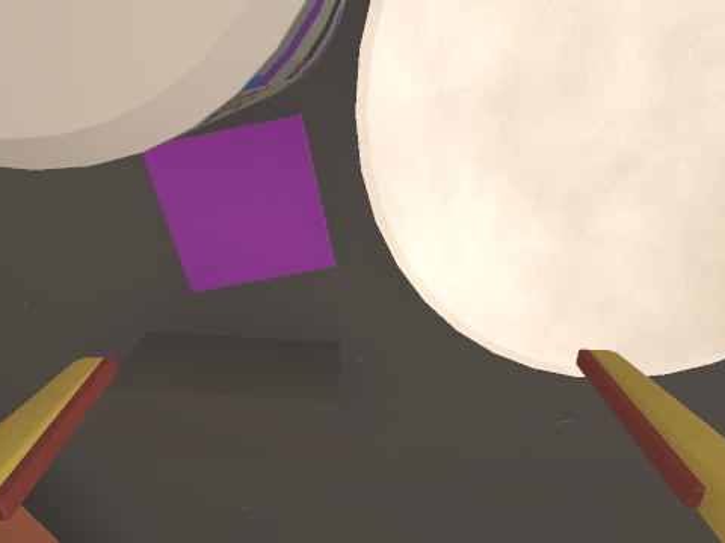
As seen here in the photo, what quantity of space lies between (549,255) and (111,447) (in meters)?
0.196

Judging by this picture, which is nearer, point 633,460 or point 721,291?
point 721,291

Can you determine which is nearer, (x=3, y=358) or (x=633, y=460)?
(x=3, y=358)

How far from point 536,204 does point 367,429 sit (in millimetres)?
115

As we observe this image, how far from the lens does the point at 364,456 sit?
0.212 m

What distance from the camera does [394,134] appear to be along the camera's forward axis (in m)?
0.134

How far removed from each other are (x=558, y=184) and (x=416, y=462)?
0.435ft

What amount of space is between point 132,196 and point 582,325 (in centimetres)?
15.9

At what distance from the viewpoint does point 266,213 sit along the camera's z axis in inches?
6.36

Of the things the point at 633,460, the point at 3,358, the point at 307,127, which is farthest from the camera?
the point at 633,460

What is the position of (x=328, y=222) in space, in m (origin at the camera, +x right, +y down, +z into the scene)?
(-0.012, -0.017, 0.169)

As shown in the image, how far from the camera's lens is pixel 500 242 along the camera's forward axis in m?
0.163

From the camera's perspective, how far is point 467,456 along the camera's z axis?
0.703 ft

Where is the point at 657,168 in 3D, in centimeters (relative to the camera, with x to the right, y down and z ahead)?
(9.8, -3.4, 16.1)

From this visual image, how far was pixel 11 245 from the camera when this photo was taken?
0.549ft

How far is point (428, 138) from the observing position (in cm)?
14.5

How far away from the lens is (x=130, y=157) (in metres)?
0.157
